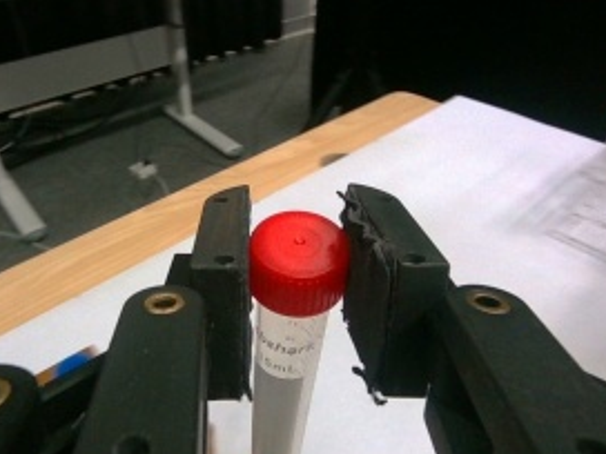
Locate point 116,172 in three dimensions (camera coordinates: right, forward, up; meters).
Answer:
(-0.659, 1.647, 0.193)

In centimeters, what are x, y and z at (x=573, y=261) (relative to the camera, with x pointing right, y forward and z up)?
(23.9, 45.9, -3.0)

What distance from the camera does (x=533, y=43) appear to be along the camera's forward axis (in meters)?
1.093

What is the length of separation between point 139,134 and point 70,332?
1638 millimetres

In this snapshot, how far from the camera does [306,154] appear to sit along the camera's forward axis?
62.5 centimetres

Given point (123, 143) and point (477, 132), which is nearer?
point (477, 132)

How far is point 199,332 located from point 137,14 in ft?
7.167

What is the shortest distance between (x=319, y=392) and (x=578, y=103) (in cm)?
98.7

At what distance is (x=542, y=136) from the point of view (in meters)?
0.644

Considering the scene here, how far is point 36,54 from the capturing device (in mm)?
1505

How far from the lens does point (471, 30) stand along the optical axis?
1.212 meters

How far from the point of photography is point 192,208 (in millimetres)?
523

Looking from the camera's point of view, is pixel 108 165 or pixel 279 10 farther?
pixel 279 10

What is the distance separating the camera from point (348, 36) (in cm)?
154.4

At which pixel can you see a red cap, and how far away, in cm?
(297,261), 9.0 cm

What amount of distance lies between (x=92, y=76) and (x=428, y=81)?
1127mm

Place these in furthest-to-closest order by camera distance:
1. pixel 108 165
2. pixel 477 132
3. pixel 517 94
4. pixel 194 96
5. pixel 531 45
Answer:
pixel 194 96, pixel 108 165, pixel 517 94, pixel 531 45, pixel 477 132

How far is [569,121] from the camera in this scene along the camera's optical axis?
1.089 metres
